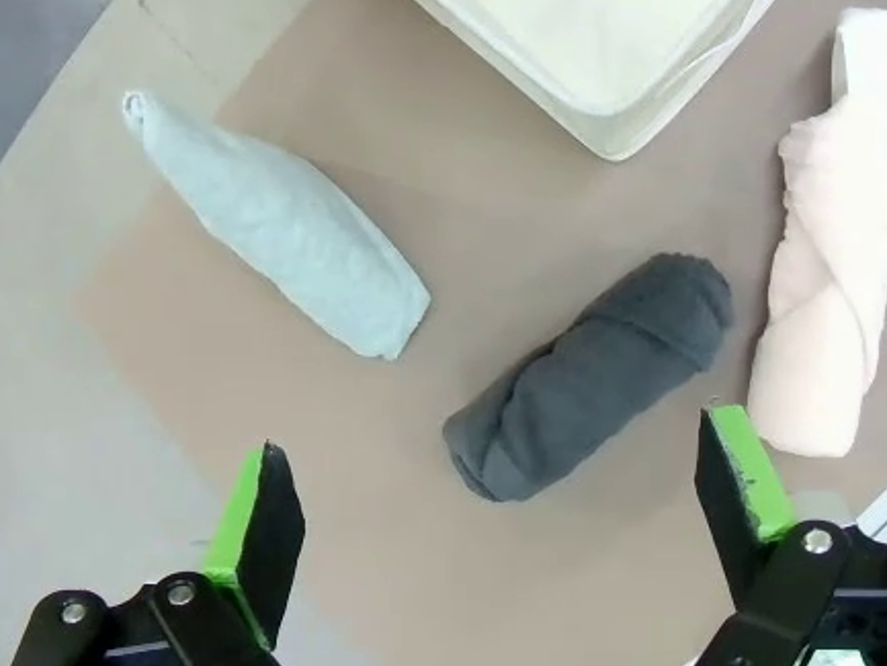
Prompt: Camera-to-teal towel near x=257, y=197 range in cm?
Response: 45.8 cm or so.

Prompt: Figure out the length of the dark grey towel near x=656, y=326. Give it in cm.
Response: Estimated 20.8 cm.

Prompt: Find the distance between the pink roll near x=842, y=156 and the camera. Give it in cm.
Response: About 39.8 cm.

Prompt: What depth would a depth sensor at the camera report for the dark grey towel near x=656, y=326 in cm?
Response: Close to 43.3 cm.

